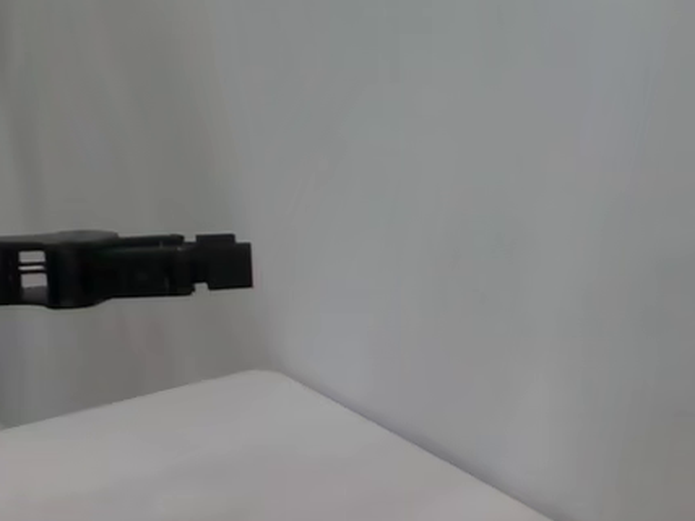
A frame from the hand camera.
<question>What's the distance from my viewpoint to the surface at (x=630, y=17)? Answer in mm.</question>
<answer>512</answer>
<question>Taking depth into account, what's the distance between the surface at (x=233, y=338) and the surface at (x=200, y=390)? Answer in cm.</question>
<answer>9.6</answer>
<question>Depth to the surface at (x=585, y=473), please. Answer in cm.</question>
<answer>59.2</answer>
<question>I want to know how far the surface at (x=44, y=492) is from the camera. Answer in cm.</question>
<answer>66.2</answer>
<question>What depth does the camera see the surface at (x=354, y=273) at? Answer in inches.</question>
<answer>29.4</answer>
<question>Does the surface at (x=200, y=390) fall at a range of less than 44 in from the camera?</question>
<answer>Yep.</answer>
